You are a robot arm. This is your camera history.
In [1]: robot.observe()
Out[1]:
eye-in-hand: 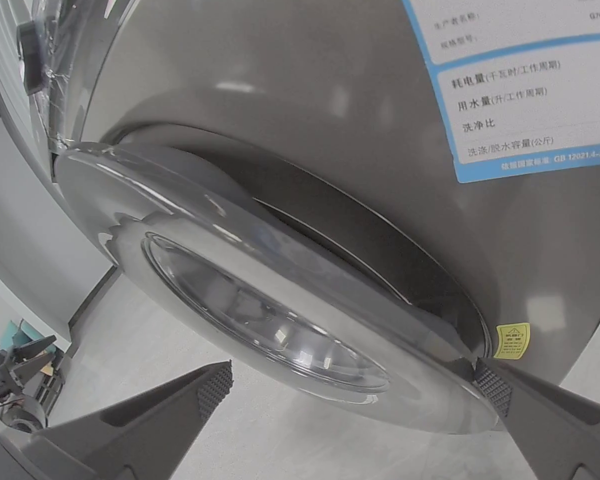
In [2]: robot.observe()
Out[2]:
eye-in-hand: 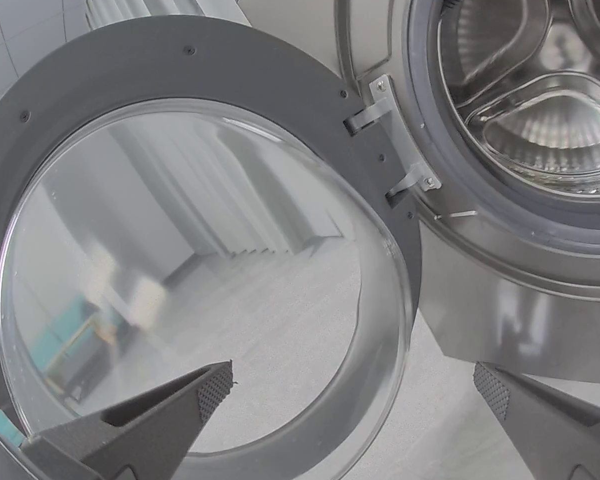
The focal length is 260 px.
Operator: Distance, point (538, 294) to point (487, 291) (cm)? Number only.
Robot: 6.5
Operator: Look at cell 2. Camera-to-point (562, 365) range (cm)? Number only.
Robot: 23.5
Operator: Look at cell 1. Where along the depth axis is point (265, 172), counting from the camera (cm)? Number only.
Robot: 10.6
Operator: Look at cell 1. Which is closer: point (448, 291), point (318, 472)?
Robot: point (448, 291)
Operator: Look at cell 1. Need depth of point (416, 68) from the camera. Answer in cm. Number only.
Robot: 5.3
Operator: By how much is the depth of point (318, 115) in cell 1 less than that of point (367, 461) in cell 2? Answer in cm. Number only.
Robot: 32.0
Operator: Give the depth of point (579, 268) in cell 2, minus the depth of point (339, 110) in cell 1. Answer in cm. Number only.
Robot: 7.7
